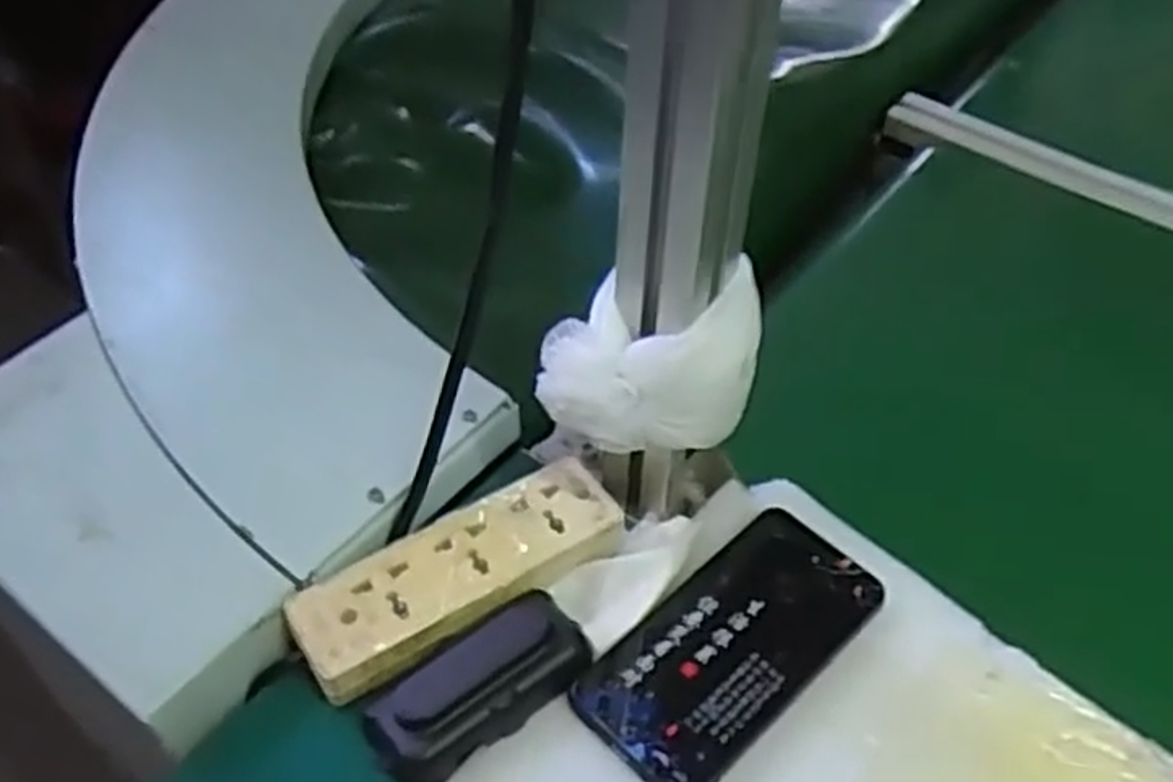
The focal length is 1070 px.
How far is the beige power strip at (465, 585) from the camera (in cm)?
52.9
